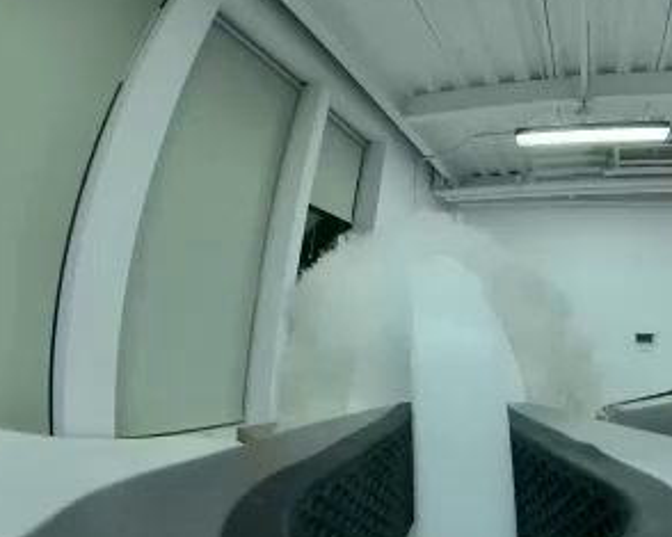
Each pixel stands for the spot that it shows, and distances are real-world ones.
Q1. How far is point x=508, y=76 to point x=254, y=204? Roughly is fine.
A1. They're about 6 ft apart.

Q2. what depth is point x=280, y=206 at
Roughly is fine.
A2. Maybe 7 ft.

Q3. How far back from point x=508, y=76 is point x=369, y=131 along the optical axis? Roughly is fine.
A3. Just about 2 ft.

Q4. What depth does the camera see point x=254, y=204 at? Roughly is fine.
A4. It's roughly 7 ft from the lens.

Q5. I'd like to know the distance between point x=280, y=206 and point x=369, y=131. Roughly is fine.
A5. Somewhere around 4 ft.

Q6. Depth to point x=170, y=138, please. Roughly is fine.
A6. 5 ft, roughly.

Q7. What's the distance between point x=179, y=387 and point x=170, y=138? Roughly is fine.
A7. 4 ft or so.

